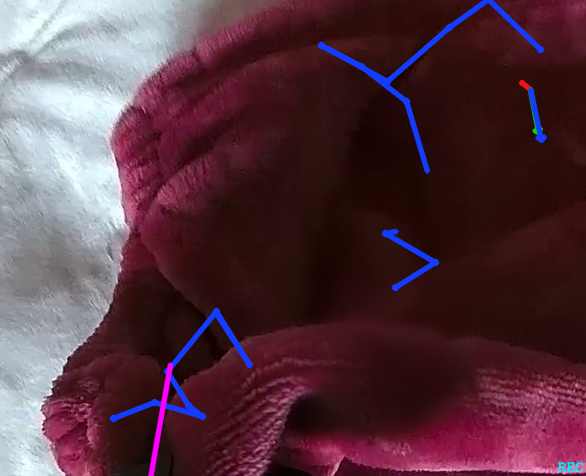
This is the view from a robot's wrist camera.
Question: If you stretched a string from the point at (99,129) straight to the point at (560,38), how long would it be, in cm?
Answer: roughly 25.0 centimeters

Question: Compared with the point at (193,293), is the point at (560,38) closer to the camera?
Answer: no

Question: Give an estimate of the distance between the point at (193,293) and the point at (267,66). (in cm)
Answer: roughly 9.6 centimeters

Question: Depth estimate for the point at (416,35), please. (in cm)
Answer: roughly 21.8 centimeters

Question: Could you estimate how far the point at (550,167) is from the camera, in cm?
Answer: roughly 19.6 centimeters

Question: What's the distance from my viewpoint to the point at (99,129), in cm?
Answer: roughly 27.6 centimeters

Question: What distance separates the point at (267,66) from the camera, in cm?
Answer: roughly 19.5 centimeters

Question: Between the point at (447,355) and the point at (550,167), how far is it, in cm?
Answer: roughly 13.1 centimeters

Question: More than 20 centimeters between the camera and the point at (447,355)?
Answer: no

